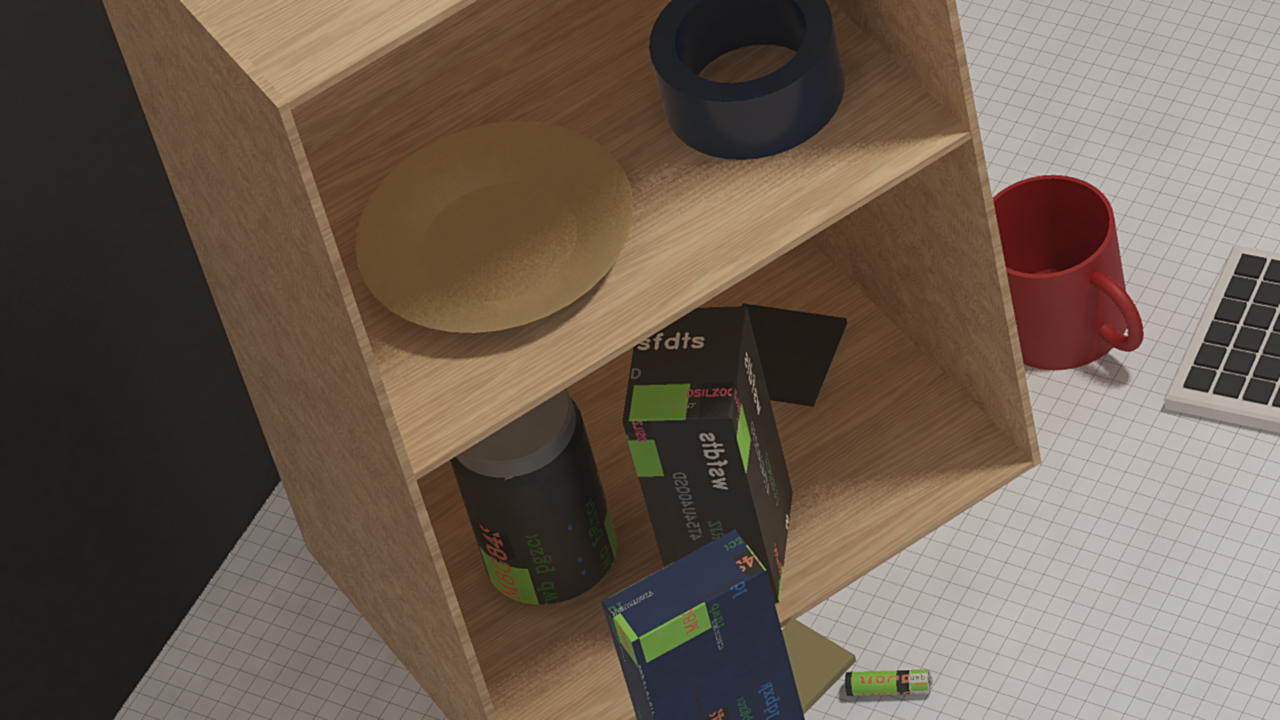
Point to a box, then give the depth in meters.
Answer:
(708, 439), 2.794 meters

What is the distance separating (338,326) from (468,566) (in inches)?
16.95

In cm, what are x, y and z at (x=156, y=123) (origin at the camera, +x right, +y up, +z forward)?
(-27.1, 13.2, 270.1)

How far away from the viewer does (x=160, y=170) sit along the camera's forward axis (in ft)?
11.02

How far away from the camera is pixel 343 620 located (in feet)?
9.73

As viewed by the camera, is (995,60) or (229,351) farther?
(229,351)

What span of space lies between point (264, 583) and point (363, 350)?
0.48 m

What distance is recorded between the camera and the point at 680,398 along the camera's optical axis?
279.2 centimetres

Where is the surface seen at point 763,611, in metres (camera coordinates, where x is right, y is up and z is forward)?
(0.070, -0.142, 2.726)

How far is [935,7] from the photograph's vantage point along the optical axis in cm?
266.6

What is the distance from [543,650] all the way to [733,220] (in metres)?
0.34

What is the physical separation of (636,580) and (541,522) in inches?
3.69

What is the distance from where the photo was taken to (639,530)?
296.3 centimetres

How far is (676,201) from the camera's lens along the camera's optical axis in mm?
2730

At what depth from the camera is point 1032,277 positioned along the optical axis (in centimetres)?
293.1

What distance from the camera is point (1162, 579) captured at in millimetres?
2873

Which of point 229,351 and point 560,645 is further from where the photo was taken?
point 229,351

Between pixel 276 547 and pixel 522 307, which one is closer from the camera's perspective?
pixel 522 307
